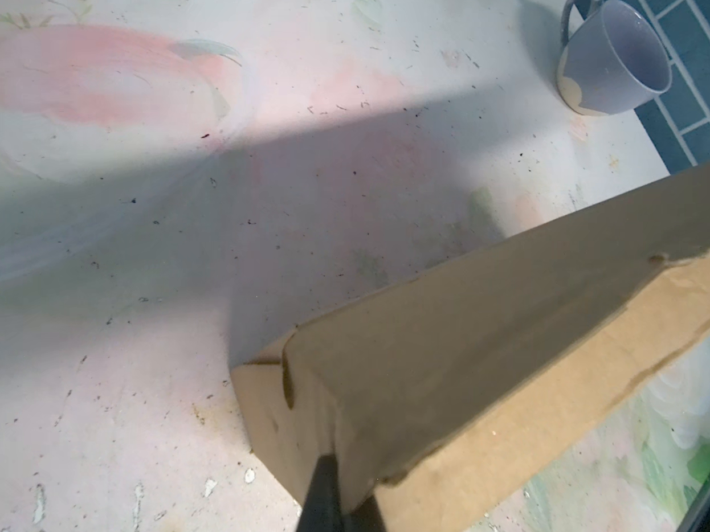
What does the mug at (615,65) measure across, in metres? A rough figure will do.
0.12
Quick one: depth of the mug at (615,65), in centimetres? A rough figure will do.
42
